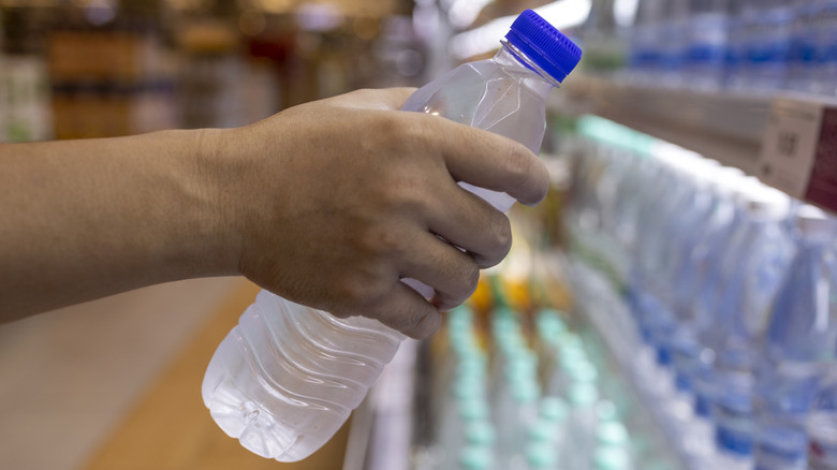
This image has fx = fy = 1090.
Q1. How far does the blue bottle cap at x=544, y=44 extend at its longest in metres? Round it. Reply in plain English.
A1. That's around 0.03 metres.

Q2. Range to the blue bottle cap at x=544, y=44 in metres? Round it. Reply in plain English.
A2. I'd say 0.42 metres.

